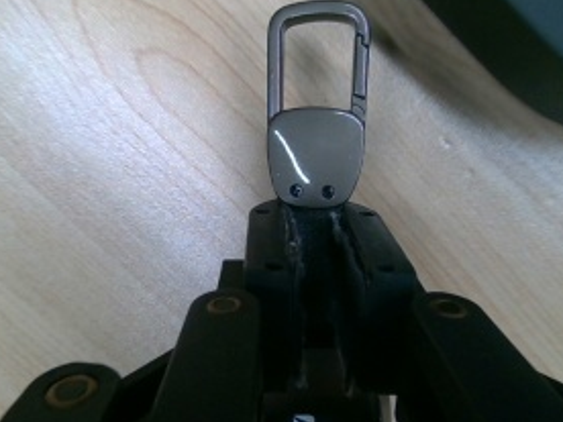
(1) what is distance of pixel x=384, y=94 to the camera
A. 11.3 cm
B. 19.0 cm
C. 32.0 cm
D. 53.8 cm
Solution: A. 11.3 cm
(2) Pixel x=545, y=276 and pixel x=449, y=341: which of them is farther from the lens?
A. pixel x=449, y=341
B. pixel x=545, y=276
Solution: B. pixel x=545, y=276
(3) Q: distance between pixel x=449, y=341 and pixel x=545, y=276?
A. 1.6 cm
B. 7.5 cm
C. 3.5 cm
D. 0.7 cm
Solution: B. 7.5 cm
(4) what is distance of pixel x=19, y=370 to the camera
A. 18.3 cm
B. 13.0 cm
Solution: B. 13.0 cm
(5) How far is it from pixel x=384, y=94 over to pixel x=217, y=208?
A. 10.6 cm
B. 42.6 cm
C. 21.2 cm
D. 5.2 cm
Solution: D. 5.2 cm
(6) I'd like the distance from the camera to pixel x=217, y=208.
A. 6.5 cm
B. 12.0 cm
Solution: B. 12.0 cm
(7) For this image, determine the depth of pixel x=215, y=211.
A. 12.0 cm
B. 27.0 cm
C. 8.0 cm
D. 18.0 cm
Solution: A. 12.0 cm
